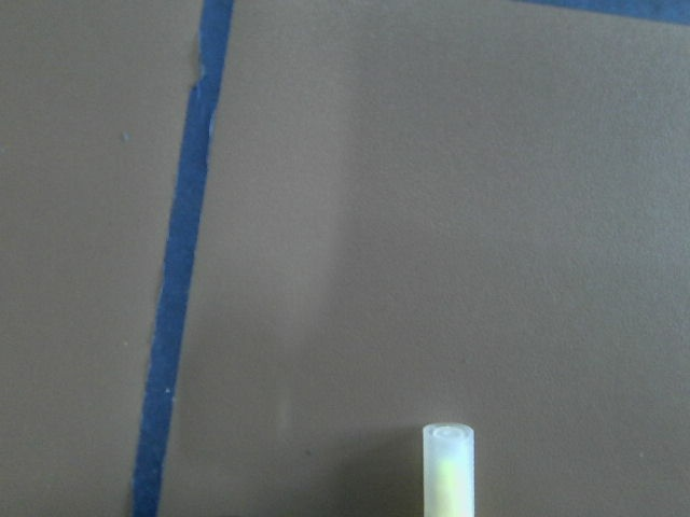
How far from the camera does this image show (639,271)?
0.521 ft

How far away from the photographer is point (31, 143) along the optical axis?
0.545ft

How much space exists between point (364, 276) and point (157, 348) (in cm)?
7.3

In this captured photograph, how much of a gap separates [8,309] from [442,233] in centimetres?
14.7

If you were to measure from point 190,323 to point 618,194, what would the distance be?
0.475 feet

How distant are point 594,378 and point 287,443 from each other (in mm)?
102

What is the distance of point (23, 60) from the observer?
0.17 meters

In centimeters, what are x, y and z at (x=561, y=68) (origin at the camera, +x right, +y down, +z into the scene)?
(6.9, -6.0, 15.9)

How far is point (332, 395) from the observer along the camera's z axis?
0.16 meters

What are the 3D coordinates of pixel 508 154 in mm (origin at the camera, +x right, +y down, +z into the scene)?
(52, -33, 160)

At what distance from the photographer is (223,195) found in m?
0.16

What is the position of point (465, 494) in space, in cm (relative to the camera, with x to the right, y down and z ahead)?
(3.7, 7.4, 15.5)

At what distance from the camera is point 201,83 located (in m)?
0.16

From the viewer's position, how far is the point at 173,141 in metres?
0.16

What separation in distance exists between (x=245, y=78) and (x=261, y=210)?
0.04m

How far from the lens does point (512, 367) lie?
0.16 metres

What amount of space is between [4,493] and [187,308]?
90 mm

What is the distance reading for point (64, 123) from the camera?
0.17 m
